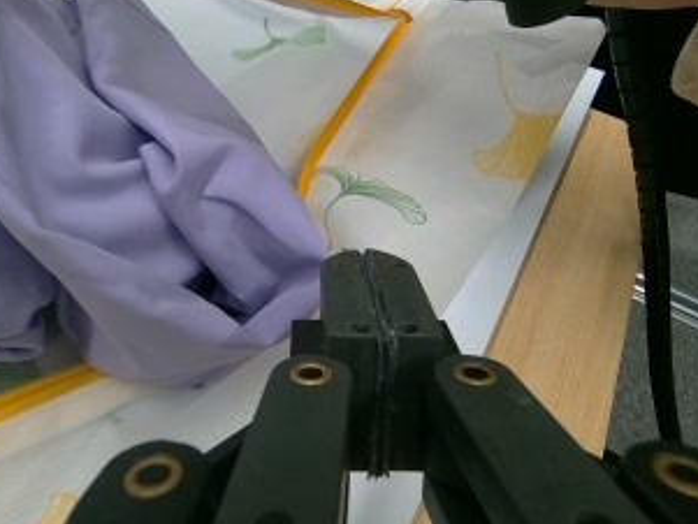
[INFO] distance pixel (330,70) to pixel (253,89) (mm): 46
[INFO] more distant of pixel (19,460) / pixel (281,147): pixel (281,147)
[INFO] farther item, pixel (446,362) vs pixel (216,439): pixel (216,439)
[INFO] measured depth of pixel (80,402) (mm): 135
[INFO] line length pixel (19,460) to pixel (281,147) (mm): 153
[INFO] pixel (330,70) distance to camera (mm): 272
